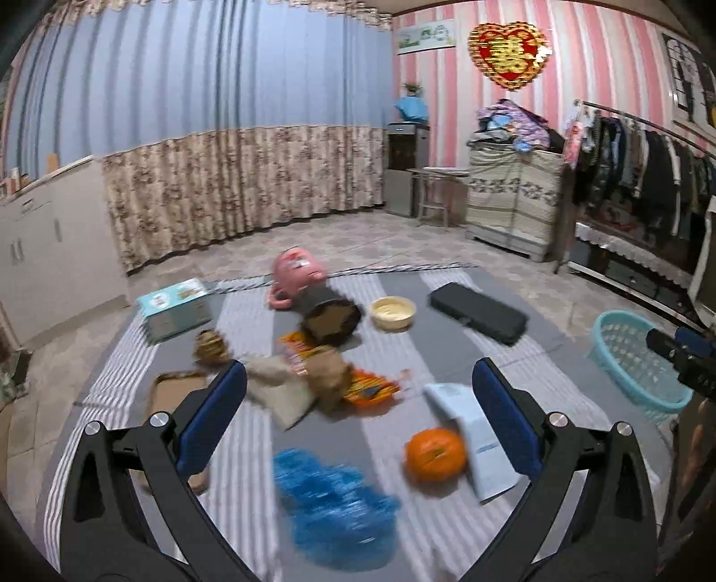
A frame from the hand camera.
Depth comparison of pixel [398, 170] and pixel [513, 124]: the farther is pixel [398, 170].
The distance from the camera to pixel [286, 133] is 7.2 feet.
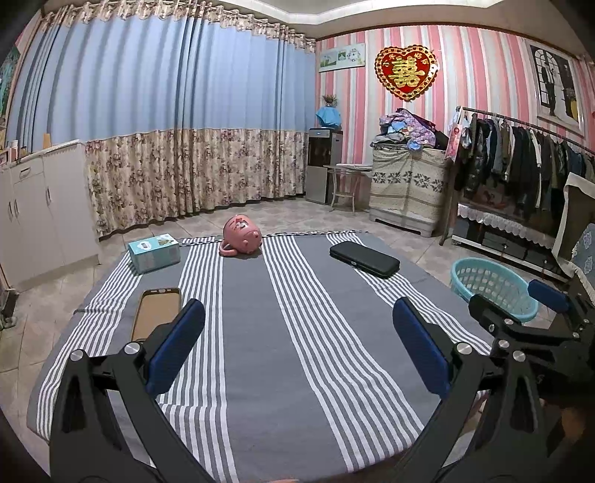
Depth comparison of pixel [438, 254] and pixel [193, 171]: the farther is pixel [193, 171].
The distance from the camera to pixel [413, 142] is 6.1 feet.
